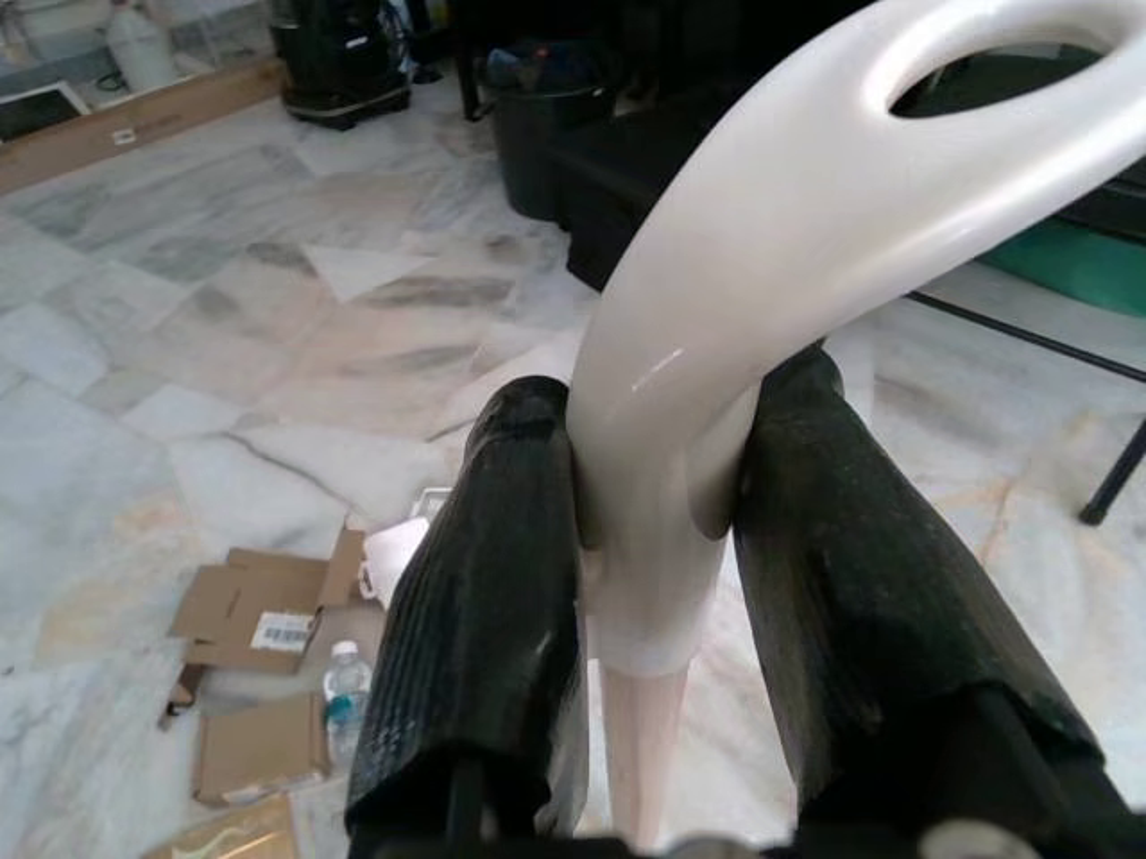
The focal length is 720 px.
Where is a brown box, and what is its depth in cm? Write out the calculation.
Pixel: (260, 750)
Endpoints: (196, 766), (324, 737)
Size in pixels = √((324 - 196)² + (766 - 737)²) = 131 px
True size ≈ 12.7 cm
Distance = focal length · true size / size in pixels = 720 · 12.7 / 131 = 69.8 cm
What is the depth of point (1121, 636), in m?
0.811
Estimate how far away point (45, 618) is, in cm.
89.1
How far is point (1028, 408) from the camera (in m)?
1.046
